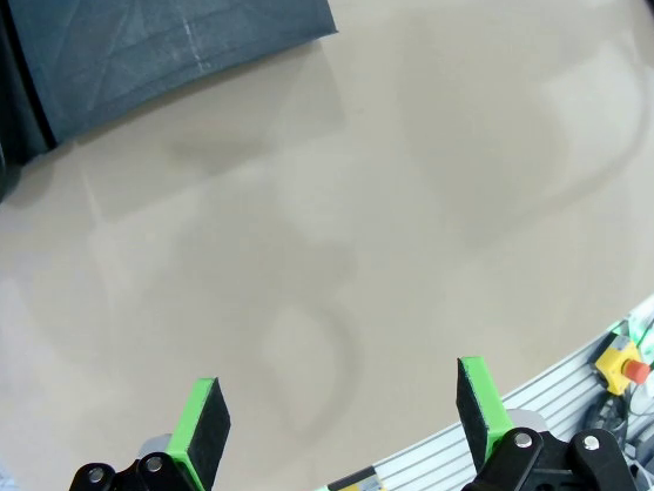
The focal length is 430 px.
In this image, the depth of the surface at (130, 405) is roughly 341 millimetres.
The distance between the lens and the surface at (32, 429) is 321 millimetres.
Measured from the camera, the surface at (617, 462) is 74 millimetres away.
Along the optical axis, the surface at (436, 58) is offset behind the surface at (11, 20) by 155 millimetres.
